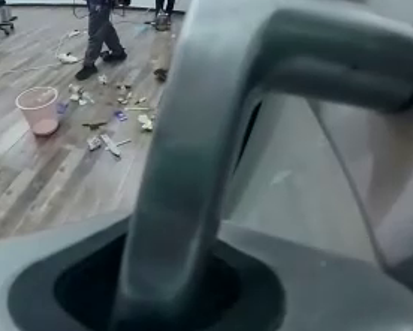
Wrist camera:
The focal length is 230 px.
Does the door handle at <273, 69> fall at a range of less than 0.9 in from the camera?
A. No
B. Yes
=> A
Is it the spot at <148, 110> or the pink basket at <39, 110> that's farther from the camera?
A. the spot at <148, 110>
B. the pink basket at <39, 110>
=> A
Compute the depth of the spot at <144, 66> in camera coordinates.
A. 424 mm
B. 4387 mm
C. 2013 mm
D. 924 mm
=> C
